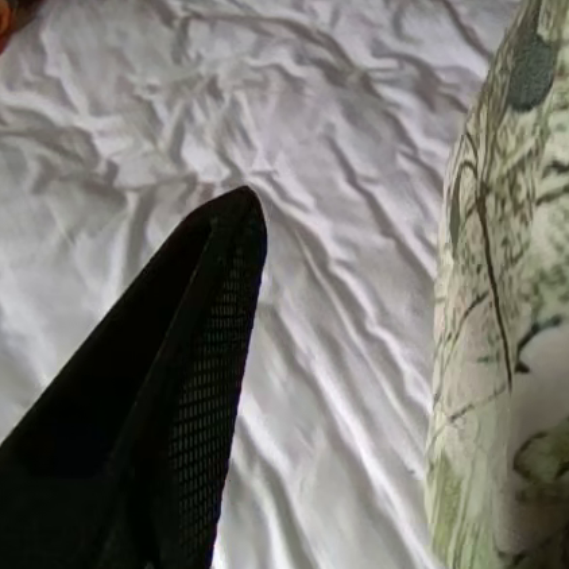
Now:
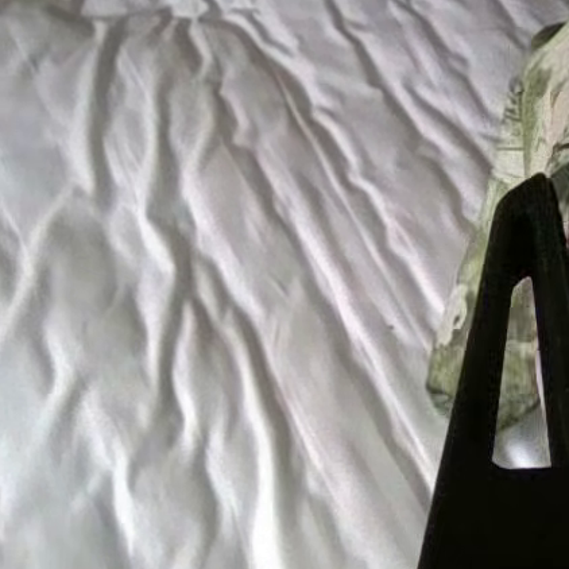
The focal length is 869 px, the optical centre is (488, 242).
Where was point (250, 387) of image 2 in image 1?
[277, 538]
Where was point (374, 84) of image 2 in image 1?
[386, 234]
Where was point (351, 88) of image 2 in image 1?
[365, 239]
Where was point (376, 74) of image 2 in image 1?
[389, 225]
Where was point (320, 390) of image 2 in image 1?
[345, 538]
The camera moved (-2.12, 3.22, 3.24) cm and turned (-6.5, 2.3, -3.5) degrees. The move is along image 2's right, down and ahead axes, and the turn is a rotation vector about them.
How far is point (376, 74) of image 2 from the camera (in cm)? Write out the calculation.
In image 1: (389, 225)
Lens distortion: small
With the camera's turn undone = (389, 225) rotated by (6.5, -2.3, 3.5) degrees = (357, 118)
Disparity in y = 118 − 74 = 44 px
Pixels from centre = 118 − 242 = -124 px
Depth = (focal length × move down − pixels from centre × move ahead) / disparity = (869 × 3.22 − (-124) × 3.24) / 44 = (2798.18 − (-401.76)) / 44 = 3199.94 / 44 = 72.7 cm
